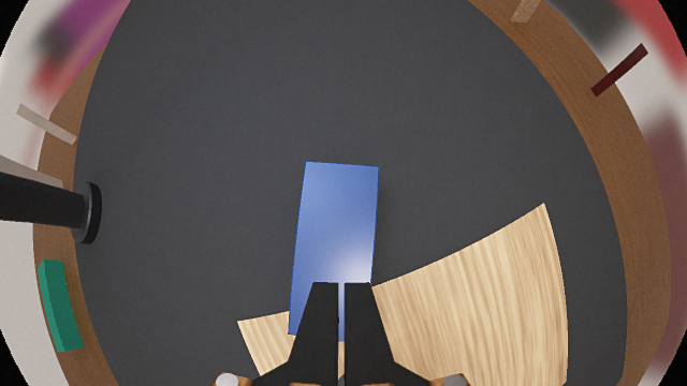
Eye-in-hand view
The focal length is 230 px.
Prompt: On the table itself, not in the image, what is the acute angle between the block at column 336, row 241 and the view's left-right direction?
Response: about 85°

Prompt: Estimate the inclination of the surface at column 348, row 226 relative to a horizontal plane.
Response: about 0°

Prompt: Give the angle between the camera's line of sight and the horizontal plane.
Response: about 77°

